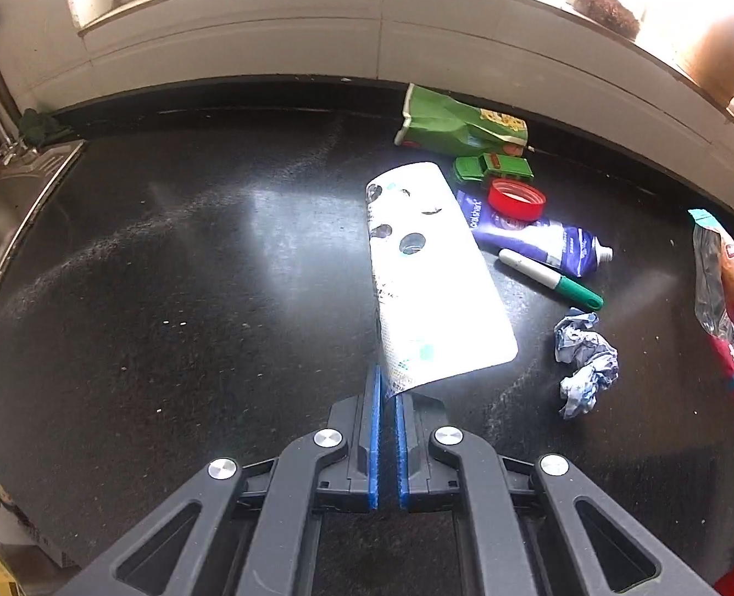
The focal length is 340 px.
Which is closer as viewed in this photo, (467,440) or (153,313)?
(467,440)

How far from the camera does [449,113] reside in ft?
0.925

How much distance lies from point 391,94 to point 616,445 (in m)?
0.390

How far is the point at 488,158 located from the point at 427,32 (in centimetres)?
14.2

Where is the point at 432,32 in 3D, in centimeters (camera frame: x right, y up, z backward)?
(6.0, 25.5, -24.6)

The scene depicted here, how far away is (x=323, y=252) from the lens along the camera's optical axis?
255 mm

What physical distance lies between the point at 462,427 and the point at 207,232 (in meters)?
0.248

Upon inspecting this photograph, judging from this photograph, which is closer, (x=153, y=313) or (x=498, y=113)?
(x=153, y=313)

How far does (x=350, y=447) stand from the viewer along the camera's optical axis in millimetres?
83

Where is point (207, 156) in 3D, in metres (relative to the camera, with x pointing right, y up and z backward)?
(-0.172, 0.149, -0.310)

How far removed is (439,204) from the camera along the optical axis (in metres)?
0.137

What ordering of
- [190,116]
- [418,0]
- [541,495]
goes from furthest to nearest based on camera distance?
1. [190,116]
2. [418,0]
3. [541,495]

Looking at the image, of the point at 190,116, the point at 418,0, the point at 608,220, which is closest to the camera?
the point at 418,0

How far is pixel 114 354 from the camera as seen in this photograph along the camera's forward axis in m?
0.209

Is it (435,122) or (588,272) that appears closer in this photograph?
(588,272)

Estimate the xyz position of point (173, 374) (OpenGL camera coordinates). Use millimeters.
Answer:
(-136, -54, -206)

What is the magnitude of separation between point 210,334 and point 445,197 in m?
0.181

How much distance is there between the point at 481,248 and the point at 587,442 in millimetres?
174

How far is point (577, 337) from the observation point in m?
0.204

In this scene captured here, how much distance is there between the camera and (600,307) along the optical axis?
0.230m

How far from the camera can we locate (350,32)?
0.261 meters

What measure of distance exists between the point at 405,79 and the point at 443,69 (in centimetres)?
4.2

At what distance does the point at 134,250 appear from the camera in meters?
0.253
